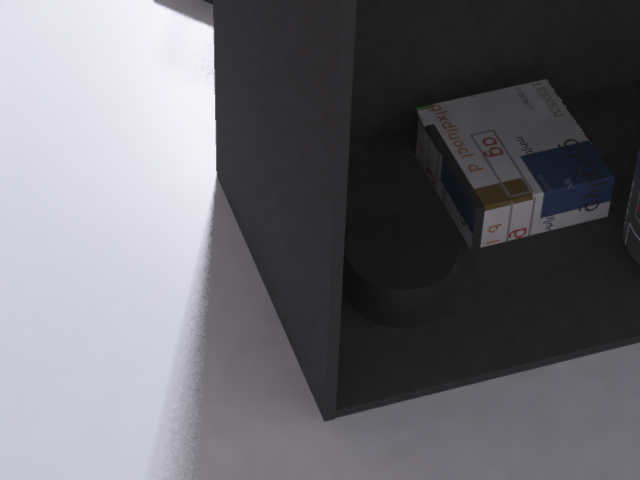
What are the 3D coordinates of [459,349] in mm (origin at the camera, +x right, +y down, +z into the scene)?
(63, 49, 814)

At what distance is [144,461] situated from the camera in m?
0.771

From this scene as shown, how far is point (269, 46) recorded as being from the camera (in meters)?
0.740

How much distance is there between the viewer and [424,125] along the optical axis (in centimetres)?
88.2

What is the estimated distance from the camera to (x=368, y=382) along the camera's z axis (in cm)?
79.9

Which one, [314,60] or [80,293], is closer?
[314,60]

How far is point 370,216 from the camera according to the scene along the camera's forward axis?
0.837 meters

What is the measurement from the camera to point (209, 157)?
2.981 ft

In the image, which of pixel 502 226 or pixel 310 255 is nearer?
pixel 310 255

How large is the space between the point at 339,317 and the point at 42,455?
0.143 metres

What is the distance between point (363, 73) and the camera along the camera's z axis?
884 mm

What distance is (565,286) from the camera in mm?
844

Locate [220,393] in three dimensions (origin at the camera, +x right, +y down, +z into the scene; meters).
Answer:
(-0.044, 0.068, 0.799)

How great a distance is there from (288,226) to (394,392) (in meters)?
0.089

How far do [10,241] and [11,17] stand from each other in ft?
0.570

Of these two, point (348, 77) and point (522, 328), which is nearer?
point (348, 77)

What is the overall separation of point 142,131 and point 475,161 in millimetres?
176
